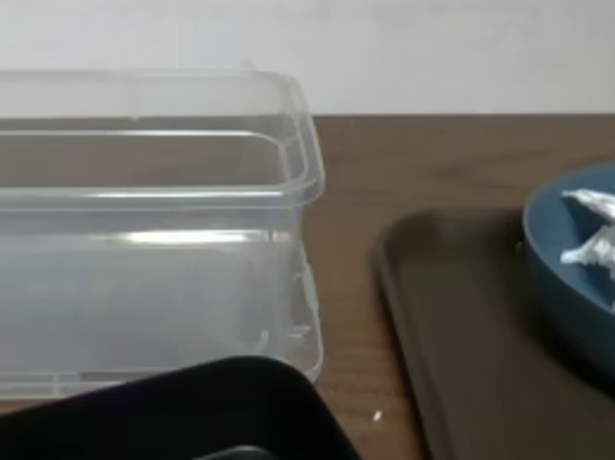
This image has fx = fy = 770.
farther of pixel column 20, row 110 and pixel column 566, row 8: pixel column 566, row 8
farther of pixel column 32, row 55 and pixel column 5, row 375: pixel column 32, row 55
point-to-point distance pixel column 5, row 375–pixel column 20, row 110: 145 mm
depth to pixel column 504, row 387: 355 mm
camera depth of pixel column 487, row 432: 329 mm
